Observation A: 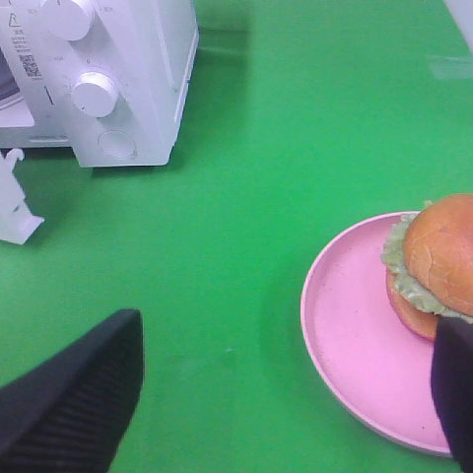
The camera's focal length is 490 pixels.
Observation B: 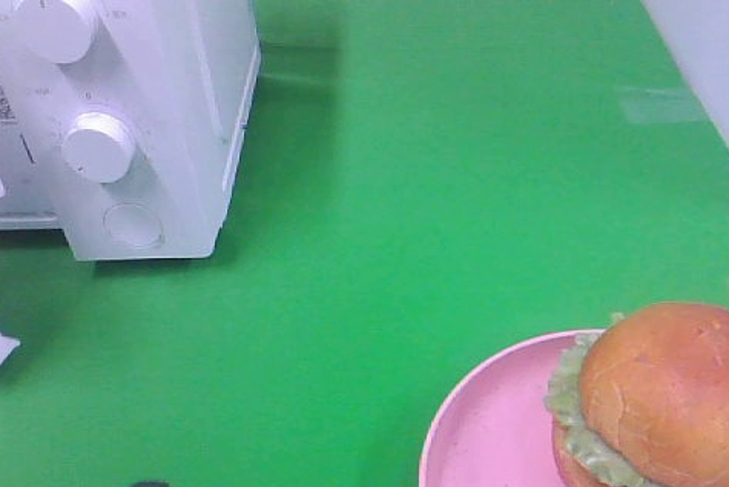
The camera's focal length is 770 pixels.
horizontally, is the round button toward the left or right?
Left
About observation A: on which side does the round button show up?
Left
